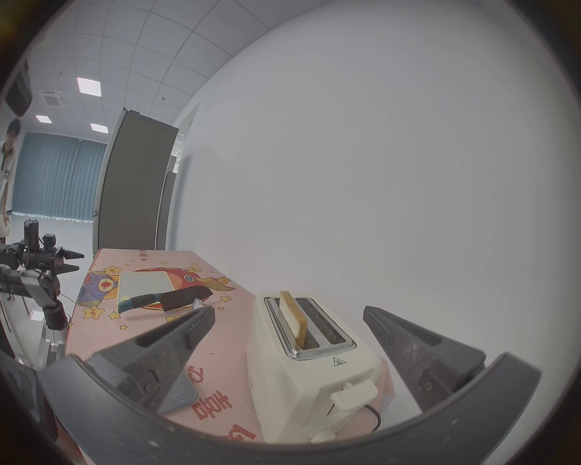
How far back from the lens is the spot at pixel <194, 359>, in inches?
I'd estimate 9.0 in.
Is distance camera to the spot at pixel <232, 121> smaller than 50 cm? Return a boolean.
false
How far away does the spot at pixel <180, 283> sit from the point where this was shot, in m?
0.515 m, roughly.
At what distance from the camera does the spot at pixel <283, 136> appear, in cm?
About 55.7 cm.
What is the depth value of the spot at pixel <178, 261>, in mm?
Roughly 718 mm.
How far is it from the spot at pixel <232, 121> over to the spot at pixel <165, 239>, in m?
The distance is about 1.393 m.
